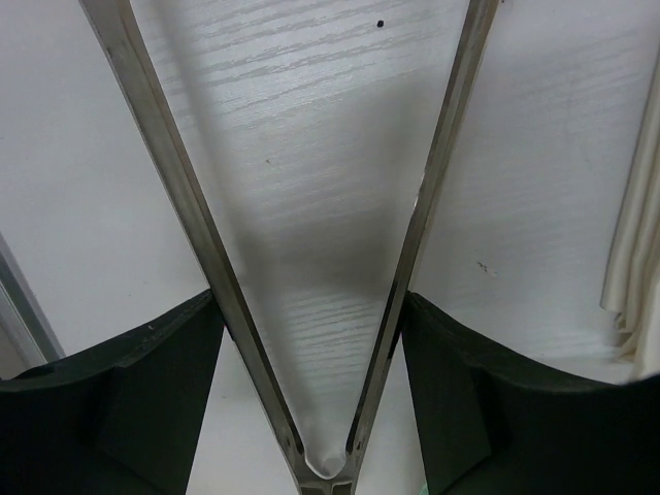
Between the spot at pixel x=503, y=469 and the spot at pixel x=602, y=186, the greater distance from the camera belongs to the spot at pixel x=602, y=186.
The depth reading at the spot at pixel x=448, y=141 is 13.2 cm.
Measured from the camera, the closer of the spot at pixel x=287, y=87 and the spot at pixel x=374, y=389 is the spot at pixel x=287, y=87.
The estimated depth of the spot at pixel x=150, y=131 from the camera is 13.5 cm.
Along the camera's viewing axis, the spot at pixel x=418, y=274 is 14.9 cm out.
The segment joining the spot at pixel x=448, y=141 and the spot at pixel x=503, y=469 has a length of 9.9 cm.
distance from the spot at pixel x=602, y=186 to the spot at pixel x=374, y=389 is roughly 11.1 cm
